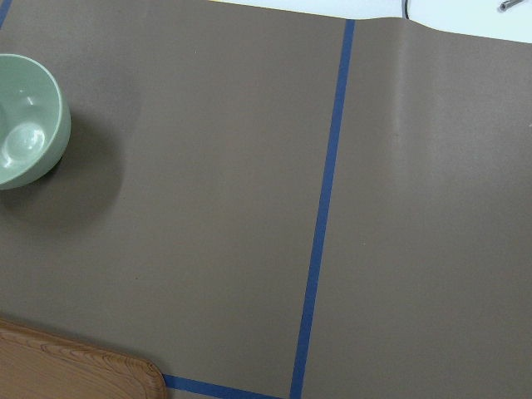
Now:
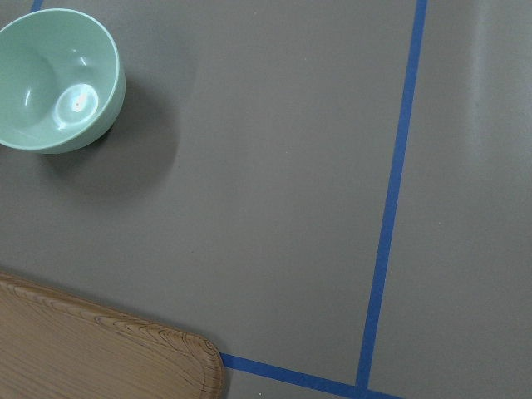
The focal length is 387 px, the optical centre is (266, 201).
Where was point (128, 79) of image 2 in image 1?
[74, 116]
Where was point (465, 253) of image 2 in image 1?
[387, 270]
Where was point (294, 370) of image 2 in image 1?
[232, 387]
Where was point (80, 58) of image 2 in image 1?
[26, 98]
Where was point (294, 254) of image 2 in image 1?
[232, 277]
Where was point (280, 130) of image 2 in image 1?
[218, 161]
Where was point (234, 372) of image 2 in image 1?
[176, 392]
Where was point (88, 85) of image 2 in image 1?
[35, 123]
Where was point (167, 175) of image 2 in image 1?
[112, 206]
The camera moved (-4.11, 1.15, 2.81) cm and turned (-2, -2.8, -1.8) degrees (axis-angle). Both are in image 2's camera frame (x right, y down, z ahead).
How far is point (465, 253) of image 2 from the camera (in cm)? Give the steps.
Match in image 1: (387, 270)
Lens distortion: small
With the camera's turn undone = (387, 270) rotated by (2, 2.8, 1.8) degrees = (405, 261)
Parallax in x = 405 - 465 = -60 px
Pixels from centre = 405 - 266 = 139 px
Depth = (focal length · move right - pixels from centre · move ahead) / parallax = (387 · (-4.11) - 139 · 2.81) / (-60) = (-1590.57 - 390.59) / (-60) = -1981.16 / (-60) = 33.0 cm
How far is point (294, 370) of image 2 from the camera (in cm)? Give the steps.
Match in image 1: (232, 387)
Lens distortion: small
With the camera's turn undone = (232, 387) rotated by (2, 2.8, 1.8) degrees = (246, 369)
Parallax in x = 246 - 294 = -48 px
Pixels from centre = 246 - 266 = -20 px
Depth = (focal length · move right - pixels from centre · move ahead) / parallax = (387 · (-4.11) - (-20) · 2.81) / (-48) = (-1590.57 - (-56.2)) / (-48) = -1534.37 / (-48) = 32.0 cm
